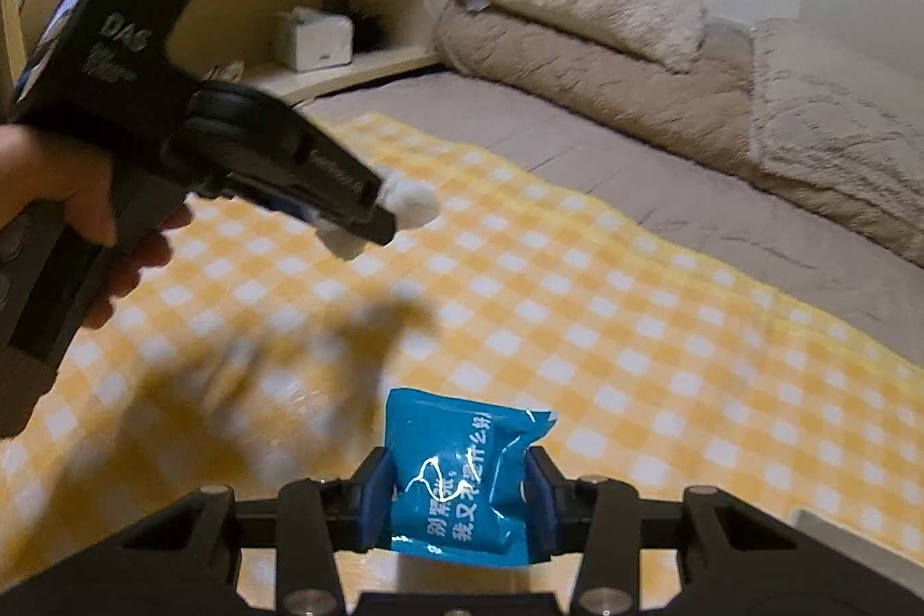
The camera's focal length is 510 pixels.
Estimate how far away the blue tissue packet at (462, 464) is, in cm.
13.6
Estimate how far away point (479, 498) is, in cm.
12.7
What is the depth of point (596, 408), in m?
0.29
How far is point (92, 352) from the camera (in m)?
0.26
